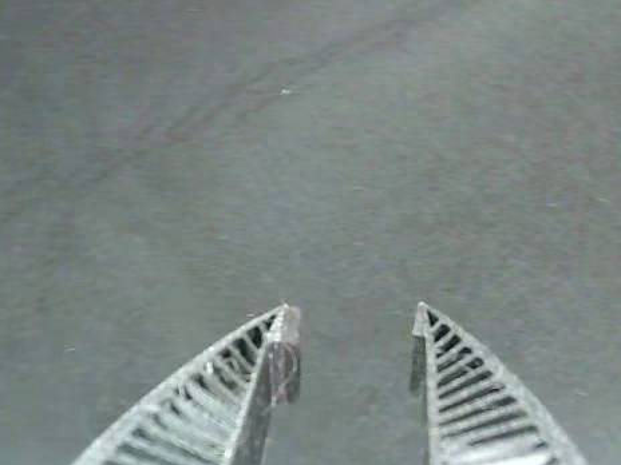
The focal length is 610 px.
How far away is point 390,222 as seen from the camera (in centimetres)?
23.6

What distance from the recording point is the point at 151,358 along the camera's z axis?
20.6 centimetres

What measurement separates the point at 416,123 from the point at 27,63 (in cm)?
17.1

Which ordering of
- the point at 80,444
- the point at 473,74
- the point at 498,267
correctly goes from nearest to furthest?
the point at 80,444 < the point at 498,267 < the point at 473,74

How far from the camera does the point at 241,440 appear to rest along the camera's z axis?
0.320ft

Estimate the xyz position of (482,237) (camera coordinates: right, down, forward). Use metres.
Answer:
(0.067, 0.002, 0.234)

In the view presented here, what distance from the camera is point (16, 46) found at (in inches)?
10.75

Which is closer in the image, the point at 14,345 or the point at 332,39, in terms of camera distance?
the point at 14,345

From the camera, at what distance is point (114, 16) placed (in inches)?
11.19

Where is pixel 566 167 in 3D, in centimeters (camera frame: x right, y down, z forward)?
(10.7, -2.7, 25.2)

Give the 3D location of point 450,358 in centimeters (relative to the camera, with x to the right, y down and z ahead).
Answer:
(2.6, 2.4, 11.3)

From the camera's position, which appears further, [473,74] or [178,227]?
[473,74]

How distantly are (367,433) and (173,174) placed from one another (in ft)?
0.403

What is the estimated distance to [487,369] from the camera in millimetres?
108

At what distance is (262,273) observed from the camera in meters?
0.223

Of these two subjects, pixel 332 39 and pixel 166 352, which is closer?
pixel 166 352

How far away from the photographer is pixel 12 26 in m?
0.279

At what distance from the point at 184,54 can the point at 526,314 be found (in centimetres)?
18.3

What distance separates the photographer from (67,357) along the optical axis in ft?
0.672

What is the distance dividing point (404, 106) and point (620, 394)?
14.1 cm

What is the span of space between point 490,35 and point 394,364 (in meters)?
0.172

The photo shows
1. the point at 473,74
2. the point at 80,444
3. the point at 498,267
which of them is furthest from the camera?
the point at 473,74
